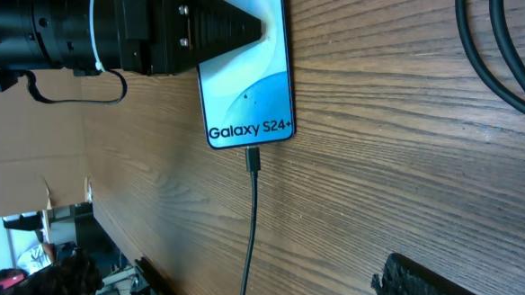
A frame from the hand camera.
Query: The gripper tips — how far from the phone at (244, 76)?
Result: about 18.4 centimetres
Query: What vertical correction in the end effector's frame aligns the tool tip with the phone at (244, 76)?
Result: 3.3 centimetres up
